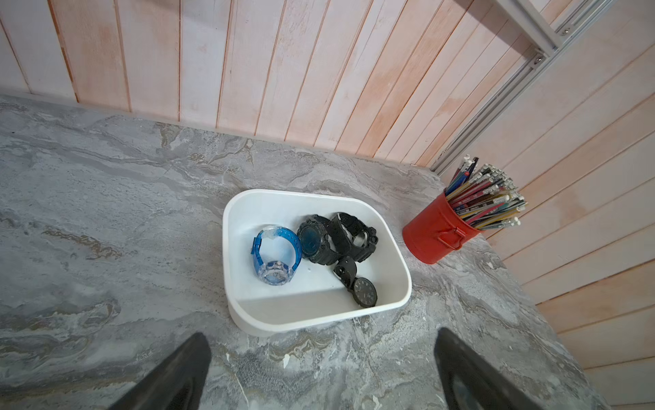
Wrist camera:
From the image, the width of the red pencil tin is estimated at 10.7 cm.
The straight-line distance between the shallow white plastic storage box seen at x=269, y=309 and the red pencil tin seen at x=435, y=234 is 30.4 cm.
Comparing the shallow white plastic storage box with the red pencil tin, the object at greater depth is the red pencil tin.
